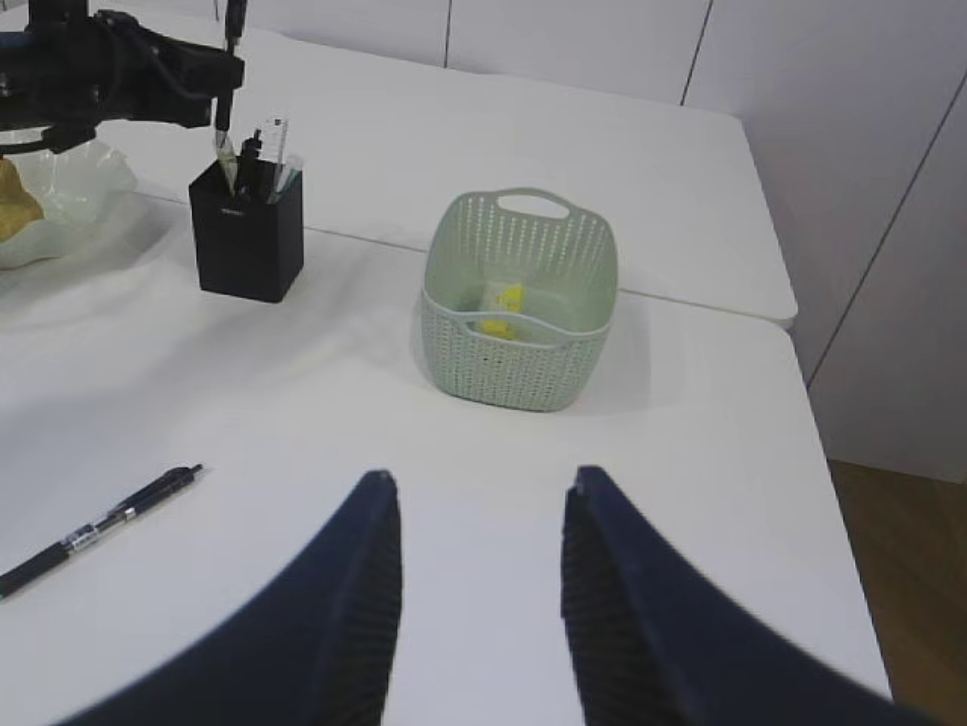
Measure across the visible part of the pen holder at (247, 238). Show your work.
Real span ≈ 9.4 cm
Edge pixels: (194, 232), (302, 232)
Apparent span = 302 − 194 = 108 px
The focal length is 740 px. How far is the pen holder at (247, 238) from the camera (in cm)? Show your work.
Depth = focal length × real span / apparent span = 740 × 9.4 / 108 = 64.4 cm
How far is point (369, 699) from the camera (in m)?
0.091
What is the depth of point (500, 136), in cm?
103.4
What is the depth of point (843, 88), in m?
1.150
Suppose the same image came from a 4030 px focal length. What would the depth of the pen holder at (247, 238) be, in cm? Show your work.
Depth = focal length × real span / apparent span = 4030 × 9.4 / 108 = 350.8 cm
